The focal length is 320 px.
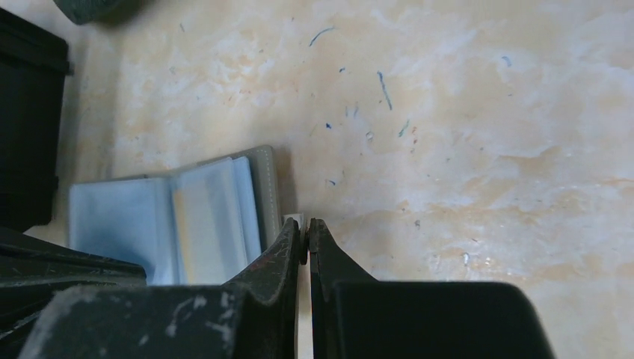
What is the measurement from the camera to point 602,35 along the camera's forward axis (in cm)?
16.3

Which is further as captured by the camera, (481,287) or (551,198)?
(551,198)

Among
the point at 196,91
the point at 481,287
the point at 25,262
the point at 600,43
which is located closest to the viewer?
the point at 481,287

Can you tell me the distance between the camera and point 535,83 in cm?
16.9

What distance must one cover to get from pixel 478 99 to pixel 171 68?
7.96 inches

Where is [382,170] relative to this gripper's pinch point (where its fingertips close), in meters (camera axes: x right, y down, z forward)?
(0.041, -0.027, 0.037)

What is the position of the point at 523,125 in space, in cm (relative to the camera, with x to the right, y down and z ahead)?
(10.9, -3.0, 16.9)

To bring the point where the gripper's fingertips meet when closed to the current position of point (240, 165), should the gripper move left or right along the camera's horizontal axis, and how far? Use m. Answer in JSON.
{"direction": "left", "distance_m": 0.041}

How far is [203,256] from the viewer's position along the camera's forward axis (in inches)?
7.67

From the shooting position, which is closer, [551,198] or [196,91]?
[551,198]

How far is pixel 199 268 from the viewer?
19.5cm

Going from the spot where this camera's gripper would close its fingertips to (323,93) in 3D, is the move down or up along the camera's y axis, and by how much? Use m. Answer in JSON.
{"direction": "up", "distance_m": 0.075}

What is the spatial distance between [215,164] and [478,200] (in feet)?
0.493

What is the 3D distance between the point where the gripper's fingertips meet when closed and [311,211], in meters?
0.045

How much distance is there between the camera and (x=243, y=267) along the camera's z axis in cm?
18.7

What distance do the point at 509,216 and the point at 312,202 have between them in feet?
0.351

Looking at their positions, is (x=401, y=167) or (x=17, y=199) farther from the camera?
(x=17, y=199)

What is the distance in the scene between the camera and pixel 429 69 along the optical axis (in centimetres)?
18.4

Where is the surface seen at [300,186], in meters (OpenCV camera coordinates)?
(-0.010, 0.003, 0.197)

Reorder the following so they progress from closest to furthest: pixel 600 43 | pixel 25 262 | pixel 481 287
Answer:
pixel 481 287 → pixel 25 262 → pixel 600 43

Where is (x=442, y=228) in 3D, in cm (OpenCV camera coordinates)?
(6.8, 2.5, 17.5)

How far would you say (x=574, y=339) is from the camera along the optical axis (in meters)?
0.156

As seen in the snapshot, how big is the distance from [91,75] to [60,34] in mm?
51

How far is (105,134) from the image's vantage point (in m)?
0.238

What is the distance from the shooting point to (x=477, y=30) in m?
0.179

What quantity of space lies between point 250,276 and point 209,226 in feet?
0.403

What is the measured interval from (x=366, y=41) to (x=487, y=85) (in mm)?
74
